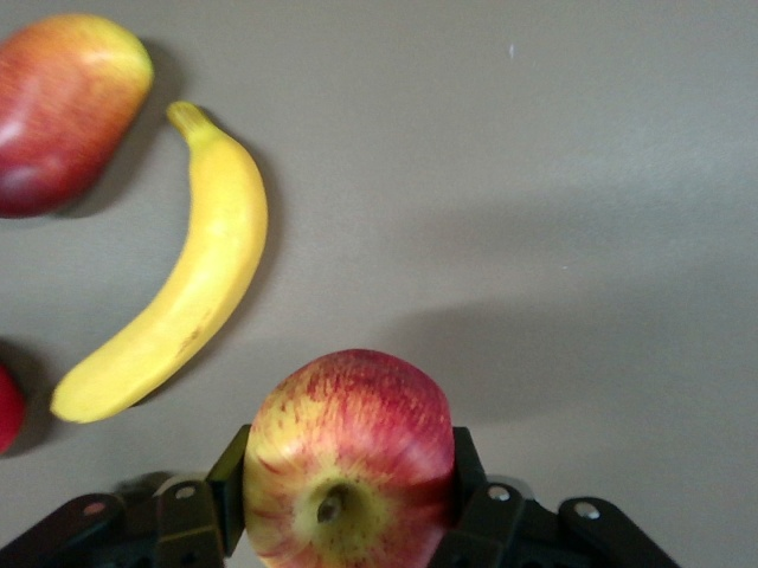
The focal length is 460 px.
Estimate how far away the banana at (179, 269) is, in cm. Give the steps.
True size: about 16.0 cm
Edge pixels: (123, 410), (232, 139)
Size in pixels = sqrt((232 - 123)^2 + (410 - 139)^2) = 292 px
Depth = focal length * true size / size in pixels = 460 * 16.0 / 292 = 25.2 cm
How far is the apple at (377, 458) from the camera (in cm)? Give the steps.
True size: about 6.0 cm
Edge pixels: (245, 458), (454, 458)
Size in pixels = 454 - 245 = 209 px
Depth = focal length * true size / size in pixels = 460 * 6.0 / 209 = 13.2 cm
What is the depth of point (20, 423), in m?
0.265
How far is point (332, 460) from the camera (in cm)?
12.2
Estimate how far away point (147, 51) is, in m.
0.259
